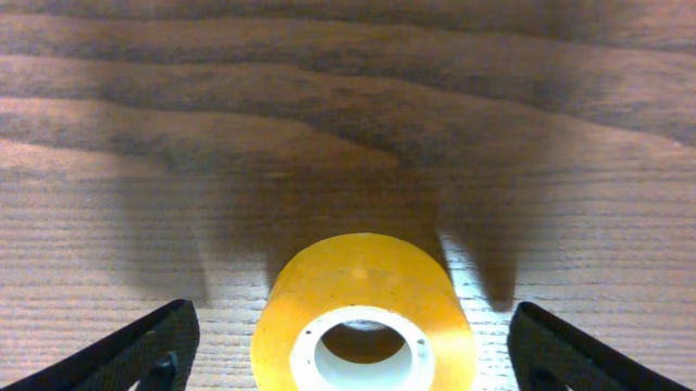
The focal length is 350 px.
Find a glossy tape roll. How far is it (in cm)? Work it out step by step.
Position in the image: (361, 277)
Edges: (263, 312), (462, 312)
Size in pixels = 462 - 263 = 199 px
Physical size ≈ 4.7 cm
Distance = focal length · physical size / size in pixels = 350 · 4.7 / 199 = 8.3 cm
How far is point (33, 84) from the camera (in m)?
0.09
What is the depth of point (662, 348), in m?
0.10
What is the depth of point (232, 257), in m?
0.10
